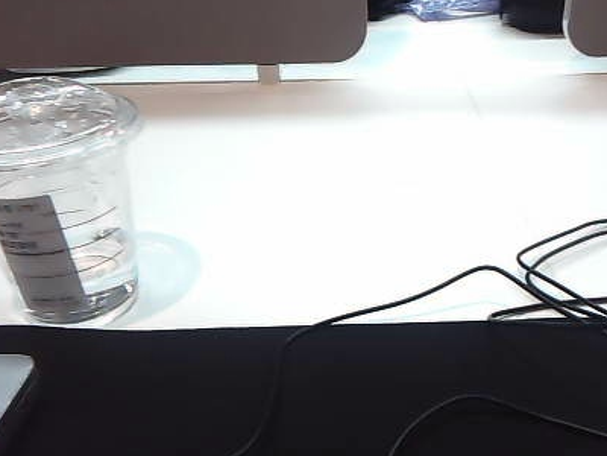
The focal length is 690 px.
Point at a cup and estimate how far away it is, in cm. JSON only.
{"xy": [34, 146], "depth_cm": 31.0}
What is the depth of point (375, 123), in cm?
60.3
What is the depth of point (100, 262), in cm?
34.7
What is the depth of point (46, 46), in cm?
66.8
